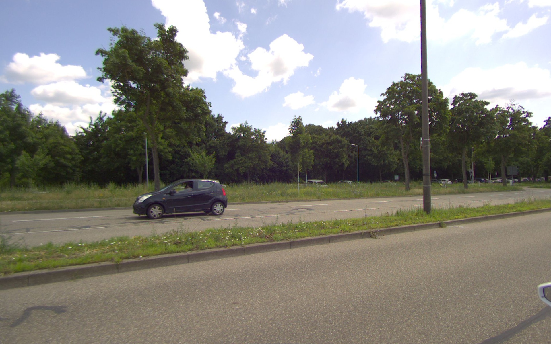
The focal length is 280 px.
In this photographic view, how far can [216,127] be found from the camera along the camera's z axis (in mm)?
42820

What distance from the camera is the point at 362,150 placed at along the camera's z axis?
56166 mm

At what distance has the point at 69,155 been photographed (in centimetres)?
3162

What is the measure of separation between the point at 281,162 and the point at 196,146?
1550 centimetres

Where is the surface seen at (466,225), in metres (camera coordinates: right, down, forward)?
(5.52, 1.45, 8.26)

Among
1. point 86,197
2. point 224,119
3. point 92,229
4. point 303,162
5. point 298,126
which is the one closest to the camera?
point 92,229

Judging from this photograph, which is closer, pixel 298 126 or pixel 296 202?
pixel 296 202

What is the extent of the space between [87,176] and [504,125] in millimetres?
57610

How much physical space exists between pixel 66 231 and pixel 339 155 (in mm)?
43504

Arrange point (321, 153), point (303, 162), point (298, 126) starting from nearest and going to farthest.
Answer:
point (298, 126), point (303, 162), point (321, 153)

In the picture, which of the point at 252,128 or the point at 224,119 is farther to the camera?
the point at 224,119

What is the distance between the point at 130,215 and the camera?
11.4m

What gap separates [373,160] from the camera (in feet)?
178

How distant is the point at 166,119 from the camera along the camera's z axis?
57.5 feet

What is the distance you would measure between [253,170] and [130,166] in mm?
18540

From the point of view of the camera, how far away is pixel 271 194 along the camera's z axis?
20434 millimetres

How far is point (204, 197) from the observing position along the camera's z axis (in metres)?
11.2

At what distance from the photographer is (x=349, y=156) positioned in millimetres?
54412

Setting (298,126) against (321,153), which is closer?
(298,126)

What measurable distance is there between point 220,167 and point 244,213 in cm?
3062

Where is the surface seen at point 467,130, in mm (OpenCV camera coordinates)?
(24448, -5443, 36481)

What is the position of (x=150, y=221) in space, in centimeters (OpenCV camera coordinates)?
(-432, 153, 958)

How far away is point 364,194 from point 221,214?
1617cm
